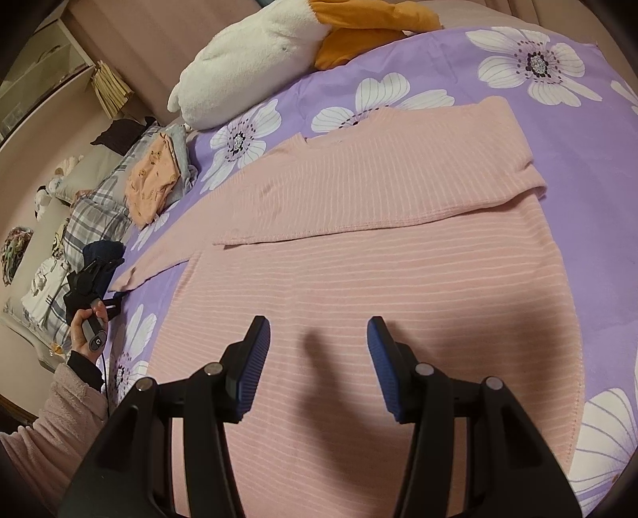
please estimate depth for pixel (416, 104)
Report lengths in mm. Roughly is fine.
248 mm
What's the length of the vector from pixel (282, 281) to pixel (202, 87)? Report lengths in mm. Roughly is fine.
462 mm
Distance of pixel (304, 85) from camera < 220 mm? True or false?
False
